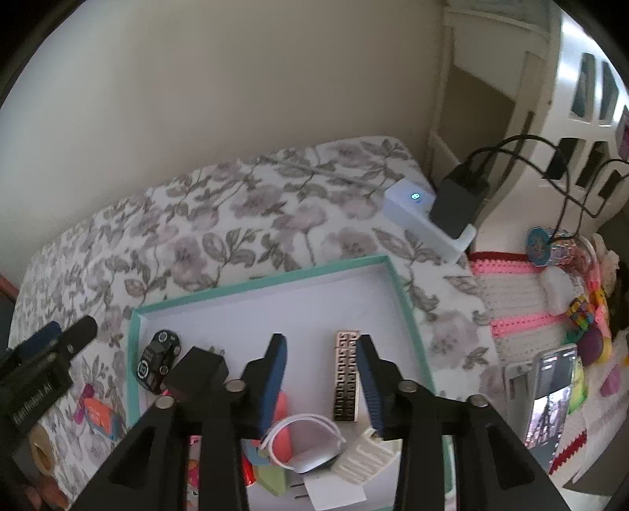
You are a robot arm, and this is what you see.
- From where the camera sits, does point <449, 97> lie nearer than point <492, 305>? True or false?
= false
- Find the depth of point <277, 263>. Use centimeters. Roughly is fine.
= 26
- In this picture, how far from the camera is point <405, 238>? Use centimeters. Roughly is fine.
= 27
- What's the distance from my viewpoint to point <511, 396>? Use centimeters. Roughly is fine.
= 17
